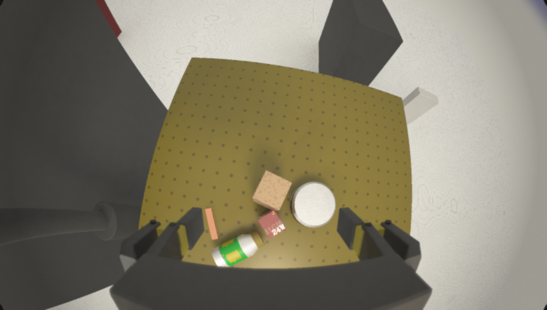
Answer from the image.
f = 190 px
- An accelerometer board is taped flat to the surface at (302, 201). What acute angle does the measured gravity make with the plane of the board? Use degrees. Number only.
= 90
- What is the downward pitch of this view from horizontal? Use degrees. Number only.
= 73
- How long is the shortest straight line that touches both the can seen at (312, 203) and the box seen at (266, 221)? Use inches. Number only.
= 1.1
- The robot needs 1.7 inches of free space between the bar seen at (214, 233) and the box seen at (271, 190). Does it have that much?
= Yes.
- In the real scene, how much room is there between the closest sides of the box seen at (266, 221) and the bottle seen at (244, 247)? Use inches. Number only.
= 0.5
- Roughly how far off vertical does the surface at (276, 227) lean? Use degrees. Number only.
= 90
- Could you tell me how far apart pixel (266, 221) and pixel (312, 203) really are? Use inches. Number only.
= 3.9
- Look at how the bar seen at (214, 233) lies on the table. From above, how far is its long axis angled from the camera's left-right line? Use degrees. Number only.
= 76
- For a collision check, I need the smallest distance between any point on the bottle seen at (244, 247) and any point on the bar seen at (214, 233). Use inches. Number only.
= 0.6
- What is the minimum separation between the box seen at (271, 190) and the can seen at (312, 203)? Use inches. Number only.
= 0.8
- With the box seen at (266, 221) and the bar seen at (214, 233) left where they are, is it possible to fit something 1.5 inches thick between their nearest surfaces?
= Yes.
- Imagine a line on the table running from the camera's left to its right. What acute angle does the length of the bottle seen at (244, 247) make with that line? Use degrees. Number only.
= 29
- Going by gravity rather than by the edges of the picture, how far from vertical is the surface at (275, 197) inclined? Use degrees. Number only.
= 90
